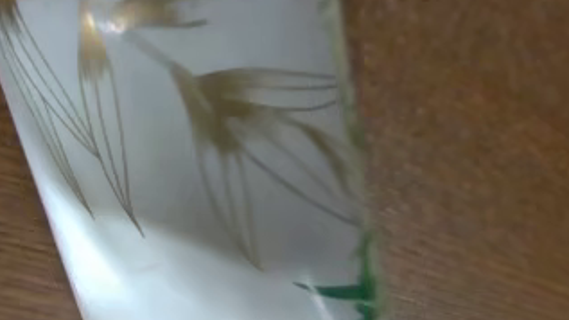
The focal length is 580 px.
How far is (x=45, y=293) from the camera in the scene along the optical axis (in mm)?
114

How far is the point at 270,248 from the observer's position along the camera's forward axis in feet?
0.390

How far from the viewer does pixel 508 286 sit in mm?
160

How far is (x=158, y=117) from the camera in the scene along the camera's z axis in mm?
107

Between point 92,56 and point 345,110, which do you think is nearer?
point 92,56

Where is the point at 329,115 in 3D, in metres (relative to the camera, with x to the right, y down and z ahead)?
(0.009, -0.009, 0.120)

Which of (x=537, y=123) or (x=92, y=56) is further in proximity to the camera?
(x=537, y=123)

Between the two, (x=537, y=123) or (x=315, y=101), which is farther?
(x=537, y=123)

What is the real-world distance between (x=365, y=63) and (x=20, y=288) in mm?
86

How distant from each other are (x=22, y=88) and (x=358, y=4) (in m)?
0.069

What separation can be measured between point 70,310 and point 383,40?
8.7cm

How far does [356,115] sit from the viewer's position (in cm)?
13.0

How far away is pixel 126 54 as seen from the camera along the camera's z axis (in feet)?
0.337

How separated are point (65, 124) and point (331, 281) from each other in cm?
6.4

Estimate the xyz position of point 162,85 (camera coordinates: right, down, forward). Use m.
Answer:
(-0.022, -0.013, 0.106)

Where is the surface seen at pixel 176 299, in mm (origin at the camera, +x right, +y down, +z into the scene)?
(-23, 29, 118)

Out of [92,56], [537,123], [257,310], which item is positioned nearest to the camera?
[92,56]

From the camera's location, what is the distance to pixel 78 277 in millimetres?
113

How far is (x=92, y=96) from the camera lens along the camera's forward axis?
10.3 centimetres

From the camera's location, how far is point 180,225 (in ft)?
0.372

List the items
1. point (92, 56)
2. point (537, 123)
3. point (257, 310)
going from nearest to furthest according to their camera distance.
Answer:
point (92, 56) < point (257, 310) < point (537, 123)

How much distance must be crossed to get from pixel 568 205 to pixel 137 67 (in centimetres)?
12.0
